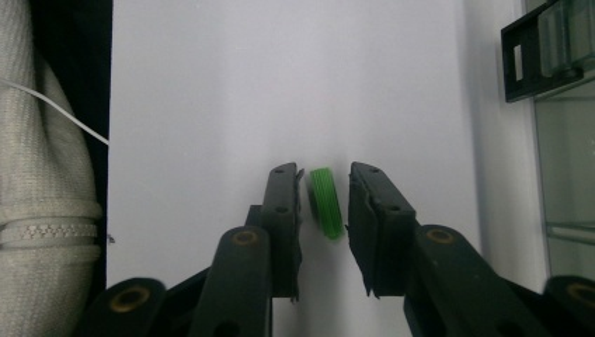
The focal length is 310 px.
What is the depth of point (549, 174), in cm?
11.2
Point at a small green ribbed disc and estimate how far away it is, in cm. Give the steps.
Position in the image: (326, 204)
Endpoints: (319, 168), (335, 240)
Size in the image = √((335 − 319)² + (240 − 168)²) = 74 px
True size ≈ 2.5 cm
Depth = focal length × true size / size in the image = 310 × 2.5 / 74 = 10.5 cm
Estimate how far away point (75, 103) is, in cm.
19.6
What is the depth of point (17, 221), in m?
0.133
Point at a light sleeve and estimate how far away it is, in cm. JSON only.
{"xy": [44, 174], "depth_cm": 13.9}
